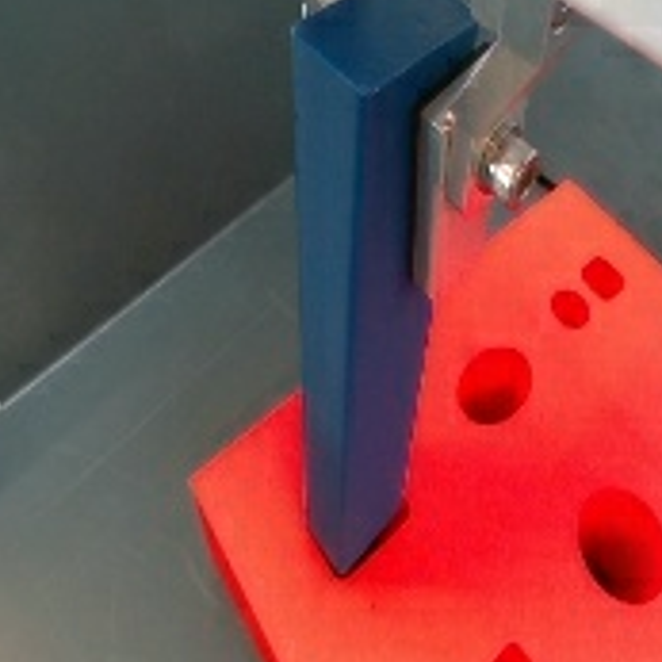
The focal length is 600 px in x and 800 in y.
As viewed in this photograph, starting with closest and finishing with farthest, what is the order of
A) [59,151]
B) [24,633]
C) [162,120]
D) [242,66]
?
[24,633], [59,151], [162,120], [242,66]

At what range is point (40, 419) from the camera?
304 millimetres

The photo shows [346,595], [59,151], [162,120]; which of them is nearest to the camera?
[346,595]

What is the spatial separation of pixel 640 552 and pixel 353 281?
178 mm

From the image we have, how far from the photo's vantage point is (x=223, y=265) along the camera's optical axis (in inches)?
13.87

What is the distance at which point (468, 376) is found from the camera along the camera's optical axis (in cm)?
26.3

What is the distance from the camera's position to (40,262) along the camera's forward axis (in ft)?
0.983

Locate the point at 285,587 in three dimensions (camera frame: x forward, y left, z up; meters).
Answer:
(0.213, 0.016, -0.068)

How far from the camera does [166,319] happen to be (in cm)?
33.3

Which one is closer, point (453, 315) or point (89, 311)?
point (453, 315)

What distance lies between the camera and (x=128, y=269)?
0.332 meters

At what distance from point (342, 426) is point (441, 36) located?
78mm

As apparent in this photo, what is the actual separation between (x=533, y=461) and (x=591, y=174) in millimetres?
194

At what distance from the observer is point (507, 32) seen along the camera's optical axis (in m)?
0.101

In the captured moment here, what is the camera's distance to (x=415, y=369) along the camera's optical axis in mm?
164

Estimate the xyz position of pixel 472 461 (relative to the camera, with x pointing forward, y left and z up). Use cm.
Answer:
(23.7, -5.7, -3.9)

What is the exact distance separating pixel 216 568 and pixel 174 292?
0.126m

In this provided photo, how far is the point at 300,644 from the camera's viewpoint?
20.4 centimetres

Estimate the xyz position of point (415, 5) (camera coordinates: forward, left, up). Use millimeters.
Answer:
(113, -16, 47)

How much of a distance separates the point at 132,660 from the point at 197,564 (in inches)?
1.49

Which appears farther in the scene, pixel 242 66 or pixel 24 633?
pixel 242 66

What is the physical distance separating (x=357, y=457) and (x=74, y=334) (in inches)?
8.28

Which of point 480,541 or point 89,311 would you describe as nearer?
point 480,541
